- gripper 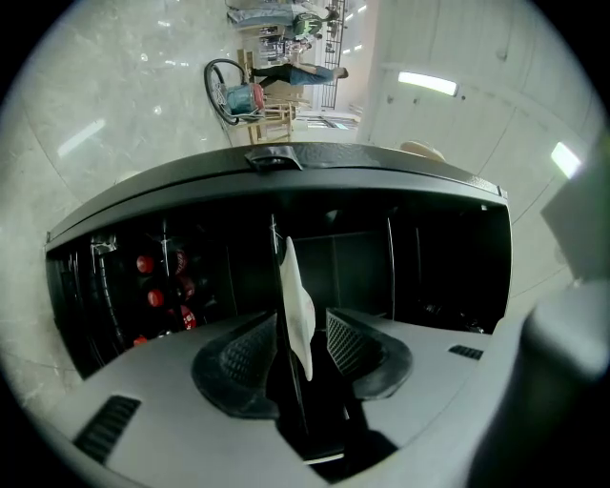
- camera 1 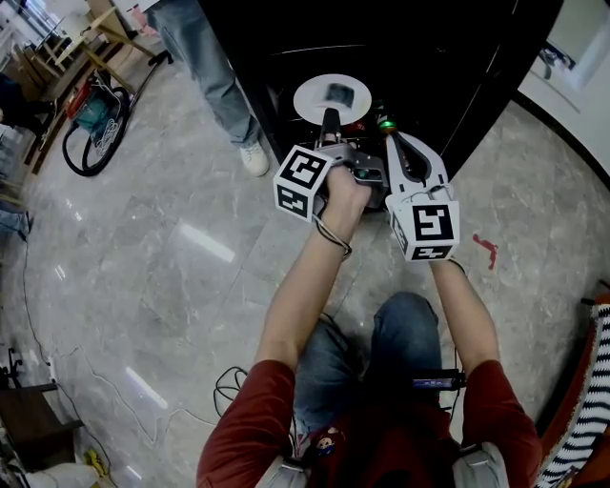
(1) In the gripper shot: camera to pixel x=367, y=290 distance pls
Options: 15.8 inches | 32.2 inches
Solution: 15.8 inches
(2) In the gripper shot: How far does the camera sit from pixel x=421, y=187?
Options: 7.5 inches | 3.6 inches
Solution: 3.6 inches
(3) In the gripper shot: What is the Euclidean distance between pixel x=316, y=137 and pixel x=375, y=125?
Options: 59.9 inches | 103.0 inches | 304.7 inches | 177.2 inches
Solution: 59.9 inches
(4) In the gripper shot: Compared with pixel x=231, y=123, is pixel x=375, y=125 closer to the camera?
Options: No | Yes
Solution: No
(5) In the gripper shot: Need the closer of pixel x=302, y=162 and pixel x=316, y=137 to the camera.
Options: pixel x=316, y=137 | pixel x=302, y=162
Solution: pixel x=302, y=162
